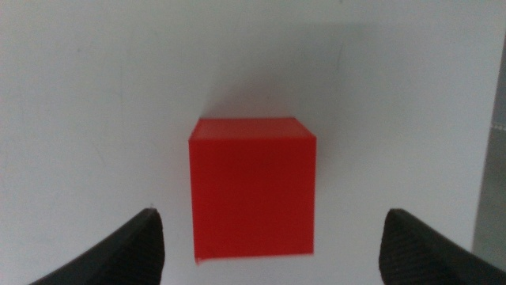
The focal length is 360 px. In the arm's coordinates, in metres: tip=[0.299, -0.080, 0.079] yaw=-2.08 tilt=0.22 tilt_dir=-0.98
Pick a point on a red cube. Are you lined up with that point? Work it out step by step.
Red cube: pixel (252, 186)
Going straight down, the gripper lands at: (262, 219)
Gap right in the picture ≈ -0.004 m
Gap up in the picture ≈ 0.014 m
Picture right, in the arm's axes = (cos(yaw), sin(yaw)) = (cos(-2.08), sin(-2.08)) = (-0.487, -0.873)
Picture up, in the arm's axes = (-sin(yaw), cos(yaw)) = (0.873, -0.487)
Move = gap right * picture right + gap up * picture up = -0.004 * (-0.487, -0.873) + 0.014 * (0.873, -0.487) = (0.014, -0.003) m
New position = tip + move = (0.299, -0.080) + (0.014, -0.003) = (0.313, -0.083) m
Length of the move = sqrt(0.014^2 + (-0.003)^2) = 0.014 m
Lined up (within 0.02 m)? 0.014 < 0.02, so yes
